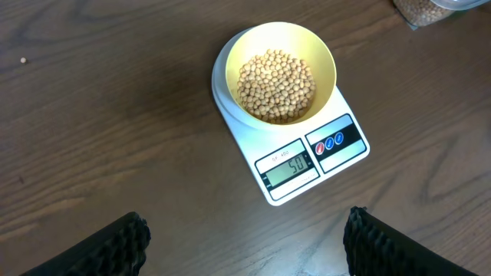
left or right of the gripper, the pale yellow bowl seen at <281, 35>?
Right.

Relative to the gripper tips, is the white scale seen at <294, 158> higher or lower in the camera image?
Higher.

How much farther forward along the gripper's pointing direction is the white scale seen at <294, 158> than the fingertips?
7.8 in.

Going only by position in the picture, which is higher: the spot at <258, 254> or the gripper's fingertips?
The gripper's fingertips.

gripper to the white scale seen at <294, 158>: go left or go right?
Right.

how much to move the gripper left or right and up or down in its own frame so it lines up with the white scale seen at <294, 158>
2.3 in right and 3.4 in down.

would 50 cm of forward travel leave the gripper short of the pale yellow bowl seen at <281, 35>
No.

